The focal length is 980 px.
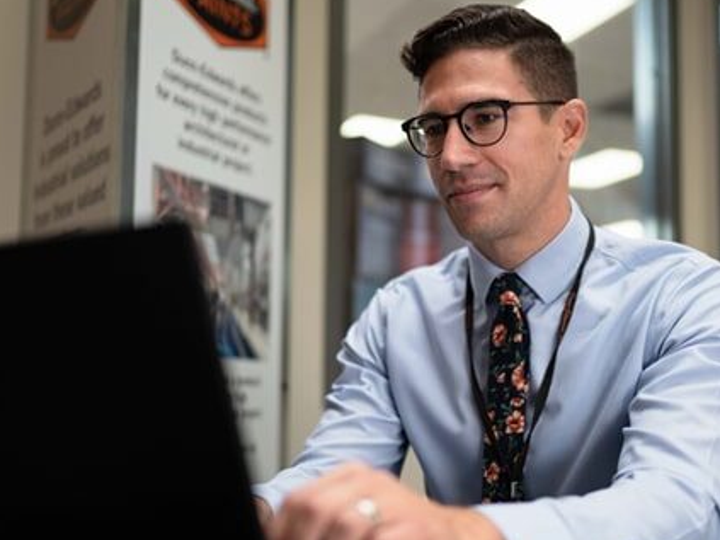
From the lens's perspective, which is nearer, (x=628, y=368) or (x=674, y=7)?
(x=628, y=368)

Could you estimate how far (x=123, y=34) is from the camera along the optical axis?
6.21 ft

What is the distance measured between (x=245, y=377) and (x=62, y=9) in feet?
2.85

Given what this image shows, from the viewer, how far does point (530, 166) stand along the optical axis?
1439mm

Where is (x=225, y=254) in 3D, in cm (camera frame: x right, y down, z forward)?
(-28, -3, 210)

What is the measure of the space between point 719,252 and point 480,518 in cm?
256

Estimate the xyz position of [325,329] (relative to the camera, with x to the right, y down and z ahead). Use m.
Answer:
(-0.08, 0.15, 2.43)

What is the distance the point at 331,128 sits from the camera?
2.49m

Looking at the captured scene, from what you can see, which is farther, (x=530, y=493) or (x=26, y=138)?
(x=26, y=138)

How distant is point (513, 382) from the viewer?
1.30 metres

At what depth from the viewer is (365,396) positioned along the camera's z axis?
56.7 inches

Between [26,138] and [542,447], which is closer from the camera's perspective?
[542,447]

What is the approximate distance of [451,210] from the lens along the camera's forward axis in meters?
1.45

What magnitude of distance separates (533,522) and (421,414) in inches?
27.4

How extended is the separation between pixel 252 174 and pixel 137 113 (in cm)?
39

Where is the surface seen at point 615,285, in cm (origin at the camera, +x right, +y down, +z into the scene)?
(36, 2, 136)

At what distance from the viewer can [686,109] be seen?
311cm

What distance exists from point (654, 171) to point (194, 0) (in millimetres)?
1693

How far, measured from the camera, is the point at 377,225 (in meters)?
2.57

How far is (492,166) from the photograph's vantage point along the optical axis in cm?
141

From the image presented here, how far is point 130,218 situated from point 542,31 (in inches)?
32.8

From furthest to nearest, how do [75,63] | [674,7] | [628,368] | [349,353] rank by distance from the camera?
[674,7] → [75,63] → [349,353] → [628,368]

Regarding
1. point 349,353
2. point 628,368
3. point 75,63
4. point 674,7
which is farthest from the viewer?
point 674,7
